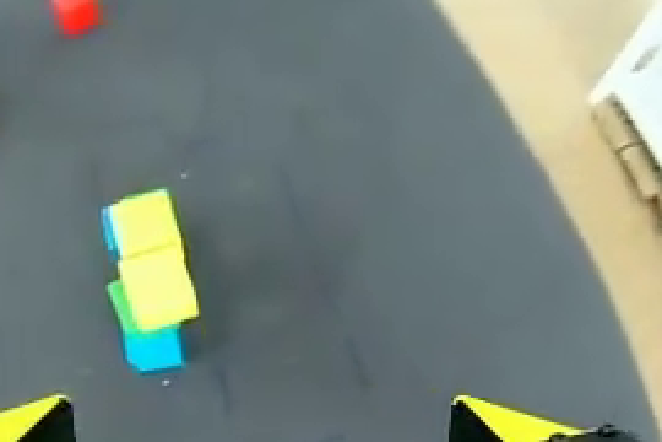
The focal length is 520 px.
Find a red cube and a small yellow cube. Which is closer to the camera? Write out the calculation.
Red cube: pixel (77, 8), depth ≈ 41.6 cm
Small yellow cube: pixel (143, 217), depth ≈ 25.9 cm
Depths: 25.9 < 41.6
Answer: small yellow cube
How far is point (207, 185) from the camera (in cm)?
37.1
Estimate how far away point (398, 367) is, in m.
0.323
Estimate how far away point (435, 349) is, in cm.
32.9
